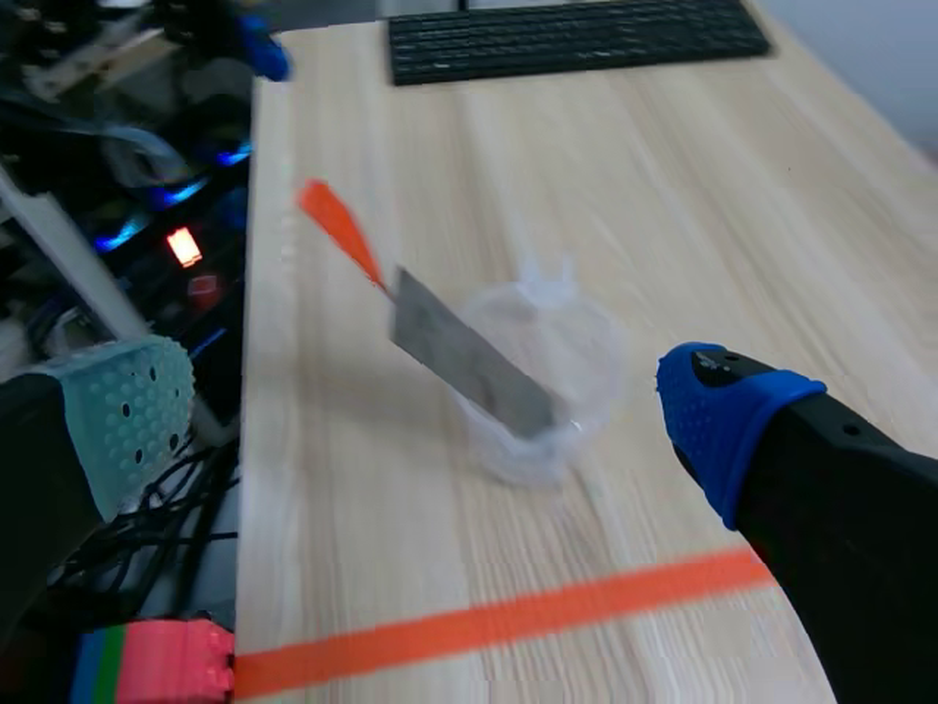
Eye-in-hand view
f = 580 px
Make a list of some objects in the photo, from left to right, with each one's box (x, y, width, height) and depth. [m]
- red plastic block: [116, 620, 118, 84], 0.256 m
- black keyboard: [388, 0, 383, 85], 0.612 m
- clear plastic container: [453, 260, 173, 225], 0.403 m

